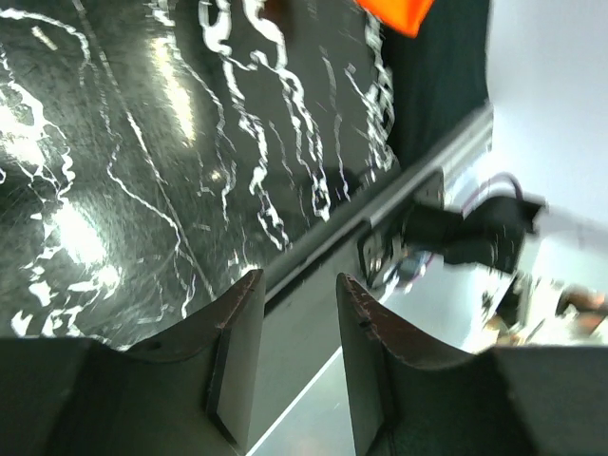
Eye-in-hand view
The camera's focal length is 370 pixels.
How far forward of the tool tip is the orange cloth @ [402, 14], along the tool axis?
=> approx. 8.2 inches
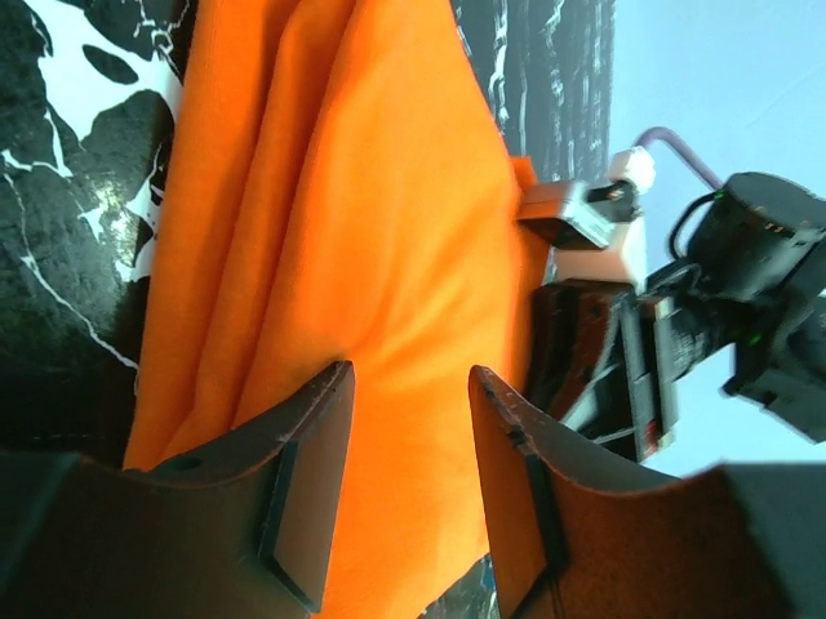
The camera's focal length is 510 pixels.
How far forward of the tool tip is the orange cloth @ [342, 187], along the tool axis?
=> approx. 1.2 inches
